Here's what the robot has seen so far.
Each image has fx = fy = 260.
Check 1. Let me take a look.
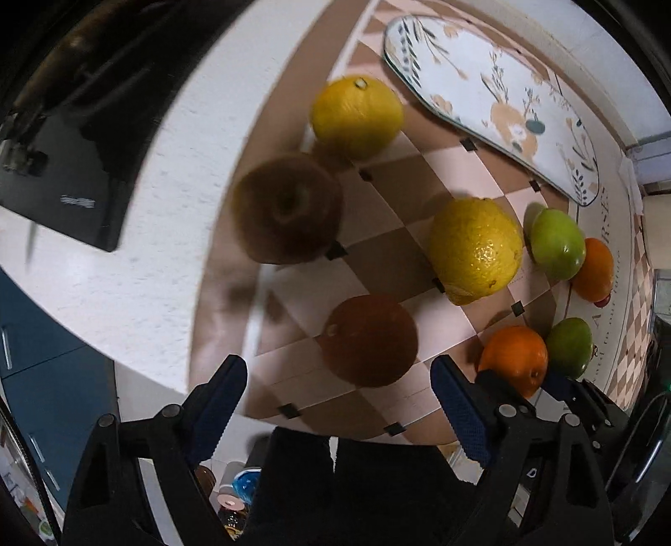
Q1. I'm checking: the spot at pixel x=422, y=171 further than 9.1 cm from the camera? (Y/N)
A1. Y

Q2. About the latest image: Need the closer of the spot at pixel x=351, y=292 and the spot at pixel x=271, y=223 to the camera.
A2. Looks like the spot at pixel x=271, y=223.

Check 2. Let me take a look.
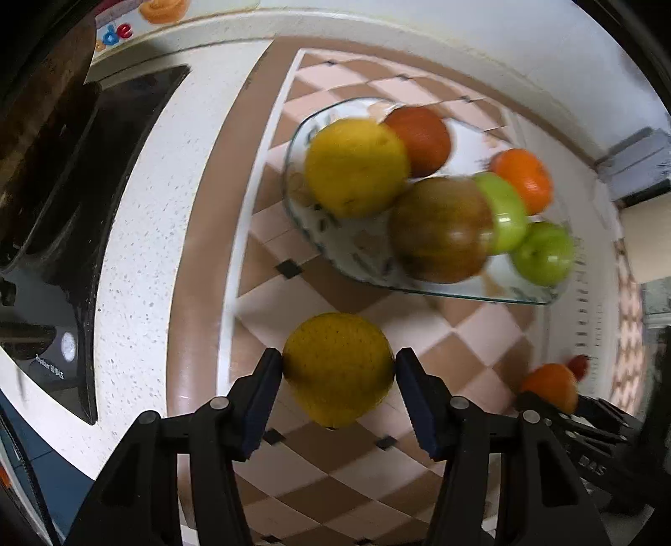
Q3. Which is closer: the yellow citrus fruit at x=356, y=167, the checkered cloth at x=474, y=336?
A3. The yellow citrus fruit is nearer.

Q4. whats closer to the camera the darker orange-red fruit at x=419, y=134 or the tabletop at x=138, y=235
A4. That's the darker orange-red fruit.

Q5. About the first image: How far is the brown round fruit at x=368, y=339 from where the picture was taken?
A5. About 12.7 cm from the camera.

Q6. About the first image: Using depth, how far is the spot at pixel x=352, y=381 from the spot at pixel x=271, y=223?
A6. It's about 9.3 cm.

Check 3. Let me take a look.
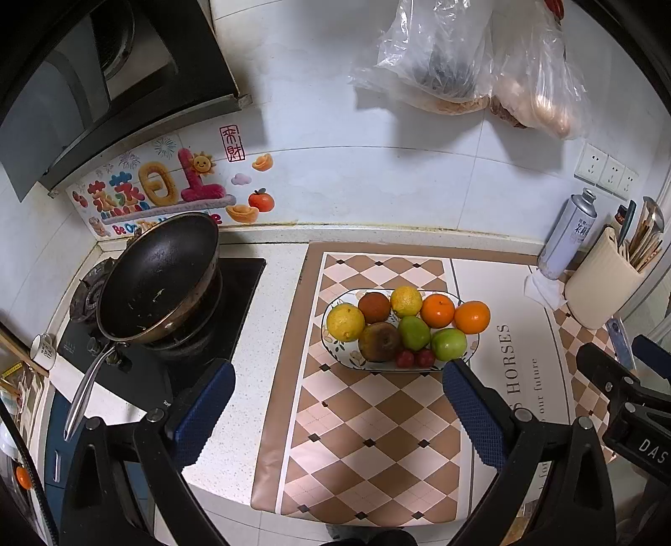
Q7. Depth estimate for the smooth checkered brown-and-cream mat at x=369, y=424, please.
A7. Approximately 35.3 cm.

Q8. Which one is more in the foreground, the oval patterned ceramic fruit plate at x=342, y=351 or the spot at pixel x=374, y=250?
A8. I'd say the oval patterned ceramic fruit plate at x=342, y=351.

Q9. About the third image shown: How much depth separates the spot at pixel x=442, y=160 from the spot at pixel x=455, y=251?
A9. The spot at pixel x=455, y=251 is 14.5 cm farther back.

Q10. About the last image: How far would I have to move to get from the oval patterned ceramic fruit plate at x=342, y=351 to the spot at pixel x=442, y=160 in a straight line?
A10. Approximately 39.8 cm.

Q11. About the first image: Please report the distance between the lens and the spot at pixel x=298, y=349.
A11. It's 17.1 cm away.

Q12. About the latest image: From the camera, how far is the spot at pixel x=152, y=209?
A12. The camera is 57.0 cm from the spot at pixel x=152, y=209.

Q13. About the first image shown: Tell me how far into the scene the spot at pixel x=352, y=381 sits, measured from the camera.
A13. Estimated at 13.7 cm.

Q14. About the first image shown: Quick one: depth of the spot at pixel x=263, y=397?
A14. It's about 17.1 cm away.

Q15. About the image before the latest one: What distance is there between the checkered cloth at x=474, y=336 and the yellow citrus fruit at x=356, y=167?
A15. The distance is about 15.6 cm.

